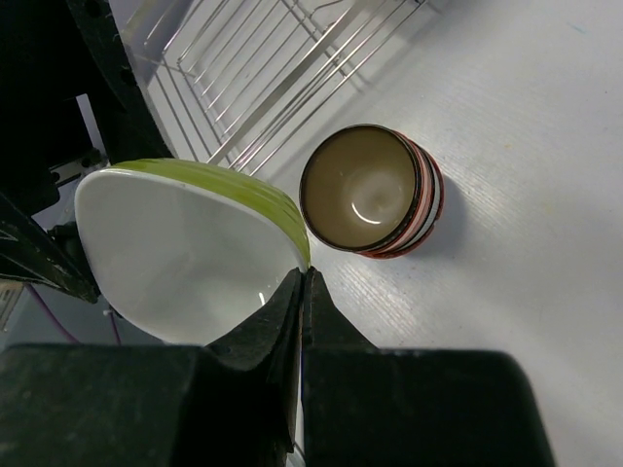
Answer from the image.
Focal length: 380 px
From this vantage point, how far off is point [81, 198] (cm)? 15.0 cm
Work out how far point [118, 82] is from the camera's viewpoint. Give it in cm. 18.9 cm
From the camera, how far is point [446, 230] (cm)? 39.2 cm
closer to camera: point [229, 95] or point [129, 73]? Point [129, 73]
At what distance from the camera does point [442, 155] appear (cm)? 40.3 cm
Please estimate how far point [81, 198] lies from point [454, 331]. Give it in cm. 33.8 cm
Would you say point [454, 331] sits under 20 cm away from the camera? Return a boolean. False
